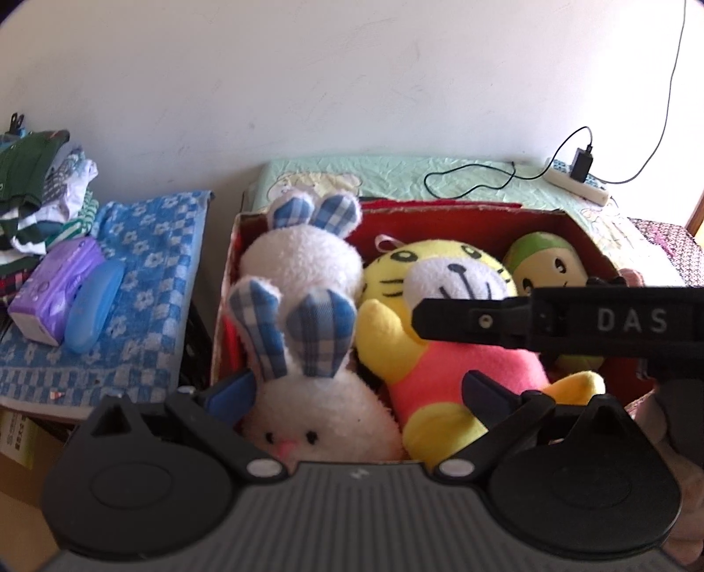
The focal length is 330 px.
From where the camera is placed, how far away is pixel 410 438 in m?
0.143

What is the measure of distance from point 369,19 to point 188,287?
50.7 cm

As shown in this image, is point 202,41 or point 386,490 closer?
point 386,490

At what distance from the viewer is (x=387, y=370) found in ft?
0.582

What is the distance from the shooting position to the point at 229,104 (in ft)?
1.572

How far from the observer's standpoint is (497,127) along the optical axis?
591mm

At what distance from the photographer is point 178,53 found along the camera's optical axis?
14.97 inches

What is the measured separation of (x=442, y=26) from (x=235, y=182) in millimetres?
493

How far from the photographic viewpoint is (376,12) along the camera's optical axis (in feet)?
1.314

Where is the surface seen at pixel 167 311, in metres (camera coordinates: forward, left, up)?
(0.336, 0.228, -0.015)

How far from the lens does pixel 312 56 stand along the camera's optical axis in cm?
44.6

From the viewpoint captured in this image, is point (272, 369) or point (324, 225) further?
point (324, 225)

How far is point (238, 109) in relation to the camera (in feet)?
1.612

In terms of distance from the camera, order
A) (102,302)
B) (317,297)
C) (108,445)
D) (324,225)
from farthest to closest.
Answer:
(102,302), (324,225), (317,297), (108,445)

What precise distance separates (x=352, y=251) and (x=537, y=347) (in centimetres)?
14.2

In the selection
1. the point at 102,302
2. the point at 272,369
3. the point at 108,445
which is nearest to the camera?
the point at 108,445

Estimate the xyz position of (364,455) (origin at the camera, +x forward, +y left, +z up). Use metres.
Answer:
(0.131, 0.000, -0.067)

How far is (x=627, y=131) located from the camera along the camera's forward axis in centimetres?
60.2

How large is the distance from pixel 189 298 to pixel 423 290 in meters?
0.317

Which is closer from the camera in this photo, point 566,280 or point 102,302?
point 566,280

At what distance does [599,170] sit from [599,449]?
95.0cm

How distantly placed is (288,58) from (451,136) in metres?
0.351

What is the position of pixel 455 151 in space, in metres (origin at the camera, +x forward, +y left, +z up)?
(0.625, -0.188, 0.304)
